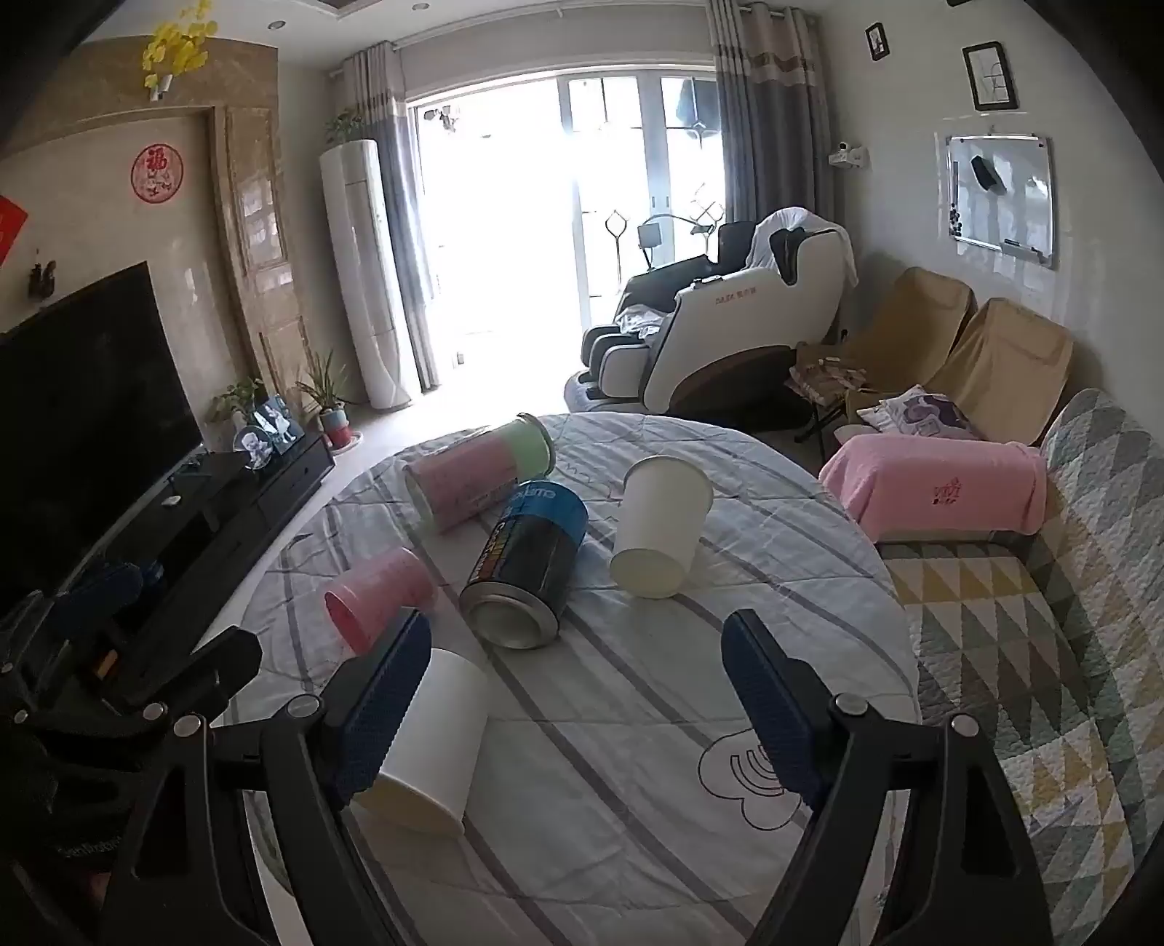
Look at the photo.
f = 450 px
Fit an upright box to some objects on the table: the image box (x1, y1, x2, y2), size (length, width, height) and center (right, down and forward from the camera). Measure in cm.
black and blue can: [459, 480, 588, 649], [10.6, 5.7, 5.7], [-3.1, 6.4, 29.5] cm

